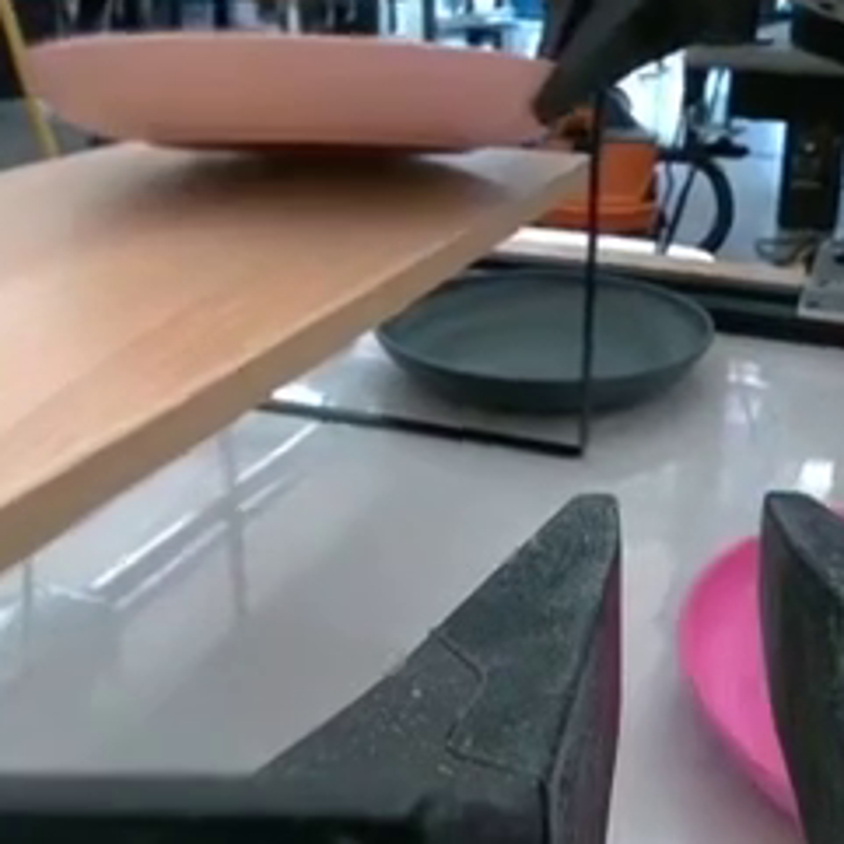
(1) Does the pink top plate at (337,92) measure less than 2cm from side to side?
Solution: no
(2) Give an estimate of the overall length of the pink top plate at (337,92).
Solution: approximately 16.9cm
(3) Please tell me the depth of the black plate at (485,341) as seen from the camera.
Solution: approximately 66.9cm
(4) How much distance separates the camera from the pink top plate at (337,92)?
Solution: approximately 38.0cm
